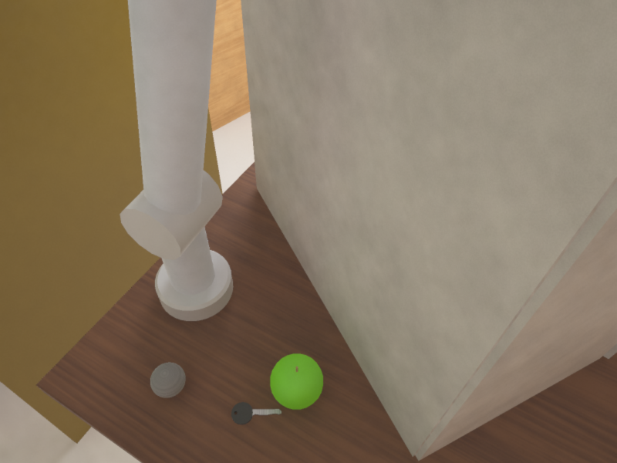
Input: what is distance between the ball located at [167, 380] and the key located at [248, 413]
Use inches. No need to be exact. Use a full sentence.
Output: The 3D distance between the ball located at [167, 380] and the key located at [248, 413] comes to 4 inches.
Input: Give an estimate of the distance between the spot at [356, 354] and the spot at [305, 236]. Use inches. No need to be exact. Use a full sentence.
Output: The actual distance between the spot at [356, 354] and the spot at [305, 236] is close to 6 inches.
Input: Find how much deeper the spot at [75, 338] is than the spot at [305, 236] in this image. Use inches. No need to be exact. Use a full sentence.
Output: The spot at [75, 338] is more remote from the camera than the spot at [305, 236] by 17 inches.
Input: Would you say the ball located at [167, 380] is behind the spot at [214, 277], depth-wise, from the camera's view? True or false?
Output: False.
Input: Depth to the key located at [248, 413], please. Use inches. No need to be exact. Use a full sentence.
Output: The z-distance from the camera to the key located at [248, 413] is 22 inches.
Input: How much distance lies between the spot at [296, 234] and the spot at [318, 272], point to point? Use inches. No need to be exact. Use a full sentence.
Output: The spot at [318, 272] lies at a distance from the spot at [296, 234] of about 3 inches.
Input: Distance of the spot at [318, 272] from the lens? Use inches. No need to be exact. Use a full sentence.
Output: The z-distance from the camera to the spot at [318, 272] is 24 inches.
